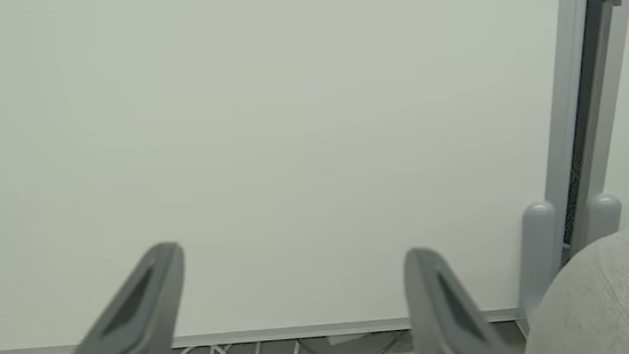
point <463, 46> camera depth:
639 millimetres
more remote of point <251, 348> and point <34, 180>:
point <251, 348>
point <456, 177> depth estimate:
700 millimetres
point <524, 154> depth estimate:
688 millimetres
point <557, 289> to point <251, 348> straight line:
547 millimetres
